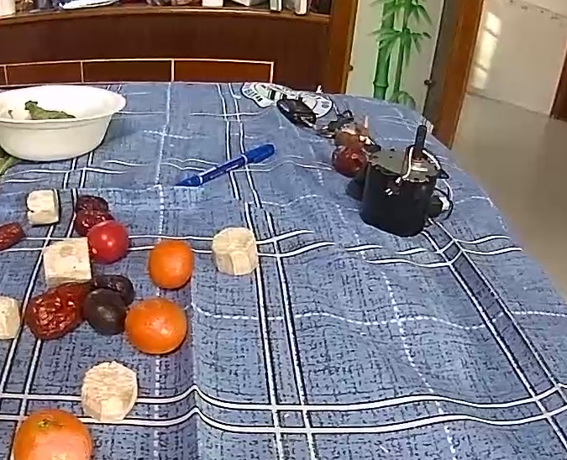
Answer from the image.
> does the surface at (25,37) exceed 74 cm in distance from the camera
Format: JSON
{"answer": true}
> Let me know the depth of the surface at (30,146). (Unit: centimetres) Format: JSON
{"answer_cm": 45.2}
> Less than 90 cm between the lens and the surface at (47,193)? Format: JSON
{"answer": true}
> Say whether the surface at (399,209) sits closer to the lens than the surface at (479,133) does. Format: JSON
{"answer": true}
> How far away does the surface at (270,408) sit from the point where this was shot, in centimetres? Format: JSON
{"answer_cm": 25.1}
